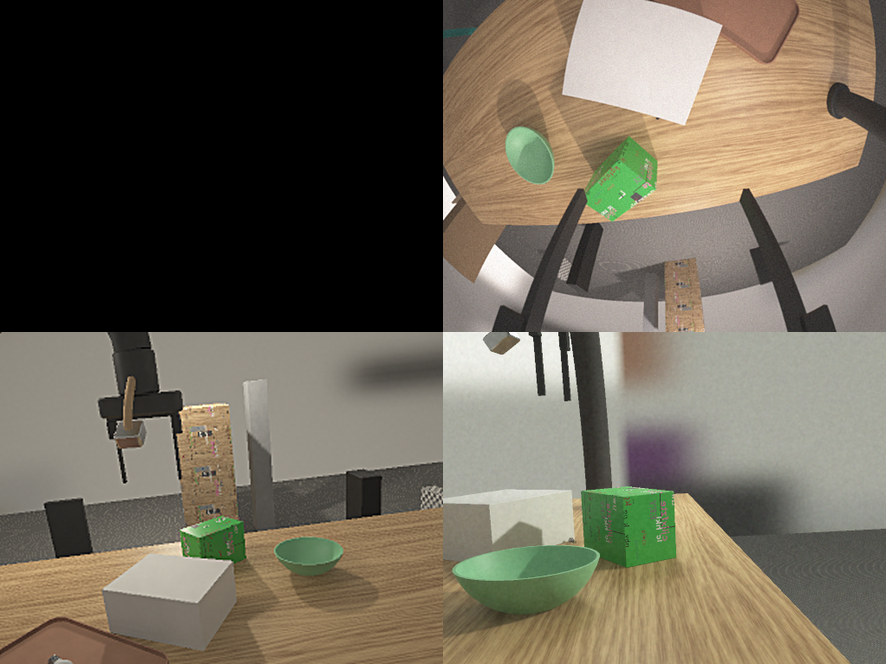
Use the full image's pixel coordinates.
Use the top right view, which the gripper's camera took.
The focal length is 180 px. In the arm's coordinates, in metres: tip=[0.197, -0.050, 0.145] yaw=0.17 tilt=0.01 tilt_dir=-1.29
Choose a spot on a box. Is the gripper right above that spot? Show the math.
Box: pixel (640, 56)
Going straight down, the gripper lands at: (663, 106)
Error right in the picture ≈ -0.029 m
Error up in the picture ≈ 0.085 m
Picture right, in the arm's axes = (cos(yaw), sin(yaw)) = (cos(0.17), sin(0.17)) = (0.986, 0.169)
Picture up, in the arm's axes = (-sin(yaw), cos(yaw)) = (-0.169, 0.986)
Move = error right × picture right + error up × picture up = -0.029 × (0.986, 0.169) + 0.085 × (-0.169, 0.986) = (-0.043, 0.079) m
New position = tip + move = (0.197, -0.050) + (-0.043, 0.079) = (0.154, 0.029) m
Distance to move = √((-0.043)² + 0.079²) = 0.090 m
Lined up (within 0.02 m)? 0.090 ≥ 0.02, so no
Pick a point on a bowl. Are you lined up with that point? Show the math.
Bowl: pixel (530, 155)
Going straight down, the gripper lands at: (663, 106)
Error right in the picture ≈ -0.315 m
Error up in the picture ≈ -0.090 m
Picture right, in the arm's axes = (cos(yaw), sin(yaw)) = (cos(0.17), sin(0.17)) = (0.986, 0.169)
Picture up, in the arm's axes = (-sin(yaw), cos(yaw)) = (-0.169, 0.986)
Move = error right × picture right + error up × picture up = -0.315 × (0.986, 0.169) + (-0.090) × (-0.169, 0.986) = (-0.295, -0.142) m
New position = tip + move = (0.197, -0.050) + (-0.295, -0.142) = (-0.098, -0.192) m
Distance to move = √((-0.295)² + (-0.142)²) = 0.327 m
Lined up (within 0.02 m)? 0.327 ≥ 0.02, so no
